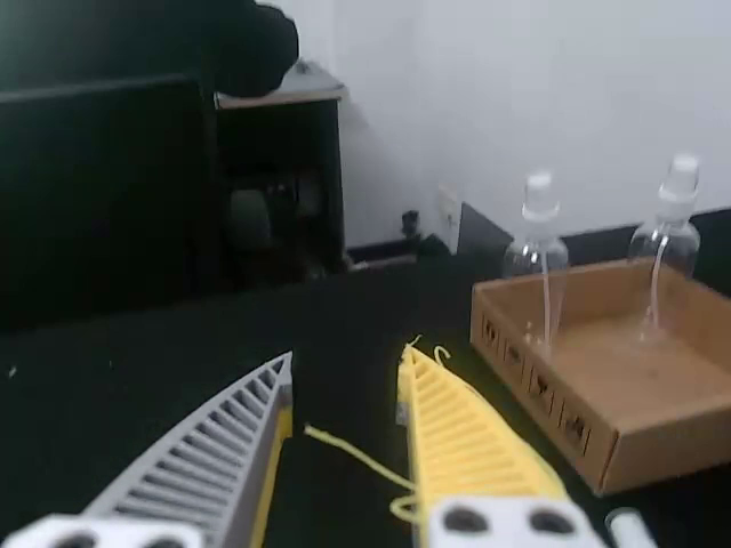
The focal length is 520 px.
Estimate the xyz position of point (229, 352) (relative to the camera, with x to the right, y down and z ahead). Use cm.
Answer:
(-9.1, 6.4, 38.6)

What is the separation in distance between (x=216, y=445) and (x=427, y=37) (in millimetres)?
1504

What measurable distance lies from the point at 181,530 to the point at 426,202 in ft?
5.411

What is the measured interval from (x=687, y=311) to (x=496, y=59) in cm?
92.5

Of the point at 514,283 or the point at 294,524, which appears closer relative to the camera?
the point at 294,524

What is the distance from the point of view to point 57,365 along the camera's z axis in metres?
0.384

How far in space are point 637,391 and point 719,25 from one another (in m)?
0.588

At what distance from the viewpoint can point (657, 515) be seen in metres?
0.259

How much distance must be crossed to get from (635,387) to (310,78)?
1401 millimetres

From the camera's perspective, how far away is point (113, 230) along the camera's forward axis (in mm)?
661

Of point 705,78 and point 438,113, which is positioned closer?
point 705,78

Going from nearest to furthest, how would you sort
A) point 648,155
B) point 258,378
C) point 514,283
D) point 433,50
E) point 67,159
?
1. point 258,378
2. point 514,283
3. point 67,159
4. point 648,155
5. point 433,50

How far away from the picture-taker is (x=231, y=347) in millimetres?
390

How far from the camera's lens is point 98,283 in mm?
687

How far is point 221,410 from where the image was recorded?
102 millimetres

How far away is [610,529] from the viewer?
0.249 m

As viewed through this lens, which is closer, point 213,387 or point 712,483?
point 712,483

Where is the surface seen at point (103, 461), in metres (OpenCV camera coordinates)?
(-0.145, 0.114, 0.306)

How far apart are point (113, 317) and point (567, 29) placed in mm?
894

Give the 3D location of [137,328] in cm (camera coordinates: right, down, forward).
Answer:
(-17.1, 4.9, 41.8)

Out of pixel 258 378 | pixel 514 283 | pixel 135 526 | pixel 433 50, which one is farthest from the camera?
pixel 433 50

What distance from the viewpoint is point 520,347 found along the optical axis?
31.1 centimetres

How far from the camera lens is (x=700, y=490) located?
0.270 m
